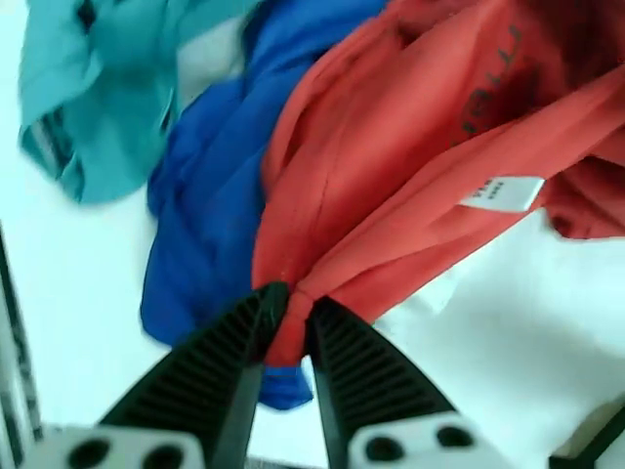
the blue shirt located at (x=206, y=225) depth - 9.5 inches
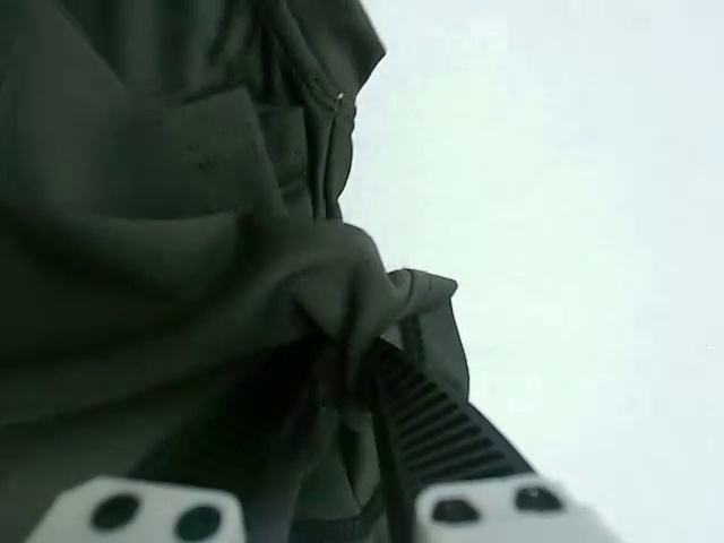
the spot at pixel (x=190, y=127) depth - 5.9 inches
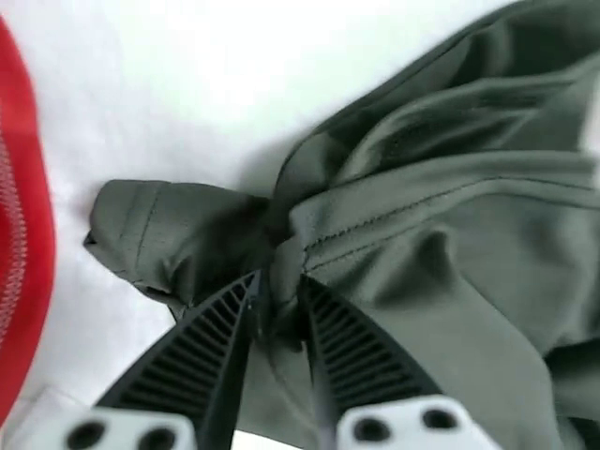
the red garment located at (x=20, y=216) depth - 5.7 inches
